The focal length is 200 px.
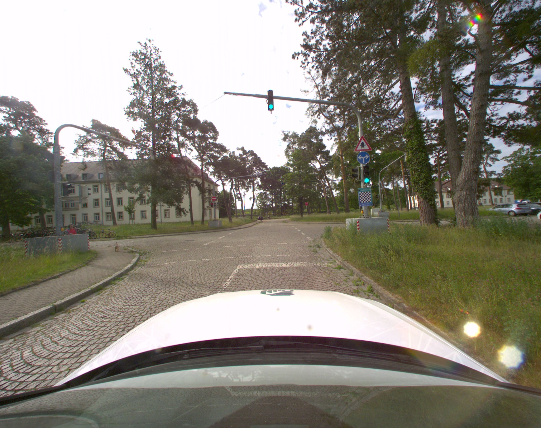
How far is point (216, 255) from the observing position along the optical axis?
8108 millimetres

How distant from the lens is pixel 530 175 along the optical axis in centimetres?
7033

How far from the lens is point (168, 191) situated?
2439cm

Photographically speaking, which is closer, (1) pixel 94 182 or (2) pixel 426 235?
(2) pixel 426 235

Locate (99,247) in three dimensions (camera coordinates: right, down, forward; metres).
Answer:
(-11.95, 2.34, 13.86)

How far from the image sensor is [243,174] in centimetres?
3169

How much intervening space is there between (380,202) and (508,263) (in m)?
24.9

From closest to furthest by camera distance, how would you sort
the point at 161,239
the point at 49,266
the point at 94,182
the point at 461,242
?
the point at 461,242 < the point at 49,266 < the point at 161,239 < the point at 94,182

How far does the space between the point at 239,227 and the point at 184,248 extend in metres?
16.8

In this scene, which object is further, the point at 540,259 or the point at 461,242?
the point at 461,242

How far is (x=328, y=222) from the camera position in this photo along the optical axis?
29.9 m

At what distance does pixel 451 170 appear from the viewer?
941cm

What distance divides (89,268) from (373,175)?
4023 centimetres

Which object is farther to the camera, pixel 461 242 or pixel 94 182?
pixel 94 182

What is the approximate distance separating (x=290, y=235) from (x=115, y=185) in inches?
2174

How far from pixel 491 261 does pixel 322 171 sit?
3741 cm

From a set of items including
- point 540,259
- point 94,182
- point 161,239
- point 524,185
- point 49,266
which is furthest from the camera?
point 524,185

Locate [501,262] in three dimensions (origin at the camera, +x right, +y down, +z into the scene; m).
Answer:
(4.50, 0.96, 4.01)

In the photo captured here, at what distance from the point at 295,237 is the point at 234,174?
18.9 meters

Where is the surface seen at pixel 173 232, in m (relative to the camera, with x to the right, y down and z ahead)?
(-11.01, 2.17, 22.20)

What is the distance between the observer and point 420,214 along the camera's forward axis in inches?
397

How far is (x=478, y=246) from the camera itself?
5.61m

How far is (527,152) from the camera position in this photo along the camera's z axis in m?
54.2
